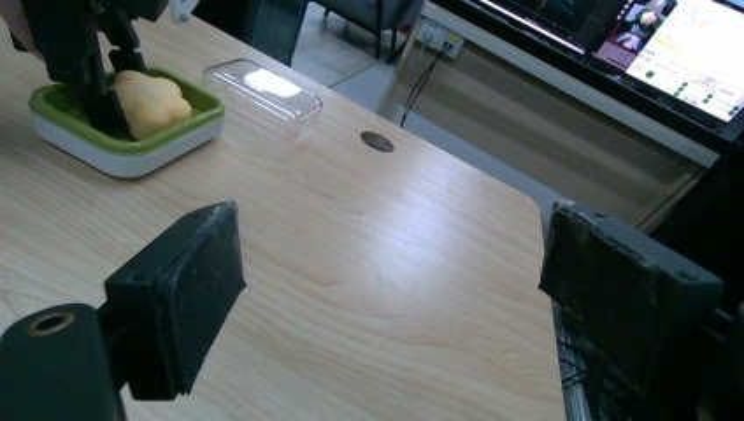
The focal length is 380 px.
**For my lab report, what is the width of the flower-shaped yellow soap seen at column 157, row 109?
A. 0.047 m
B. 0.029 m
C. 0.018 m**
A.

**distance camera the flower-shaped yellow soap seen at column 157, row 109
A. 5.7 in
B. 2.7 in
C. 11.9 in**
C.

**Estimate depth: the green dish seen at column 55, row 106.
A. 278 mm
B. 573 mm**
A.

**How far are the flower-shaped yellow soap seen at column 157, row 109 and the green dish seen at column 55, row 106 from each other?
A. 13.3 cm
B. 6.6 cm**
B.

